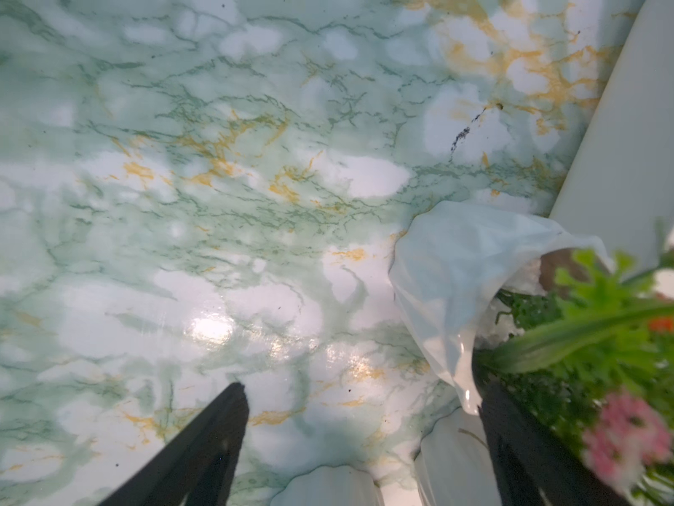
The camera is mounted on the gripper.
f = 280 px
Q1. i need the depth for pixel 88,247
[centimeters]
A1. Estimated at 15.8 centimeters.

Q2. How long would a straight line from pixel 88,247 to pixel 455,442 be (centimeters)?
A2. Around 25.4 centimeters.

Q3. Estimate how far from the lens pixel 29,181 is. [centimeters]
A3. Depth: 14.7 centimeters.

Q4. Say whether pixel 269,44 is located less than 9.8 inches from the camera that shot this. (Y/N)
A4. Y.

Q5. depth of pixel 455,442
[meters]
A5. Around 0.202 meters.

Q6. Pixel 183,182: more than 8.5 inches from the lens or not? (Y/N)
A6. N.

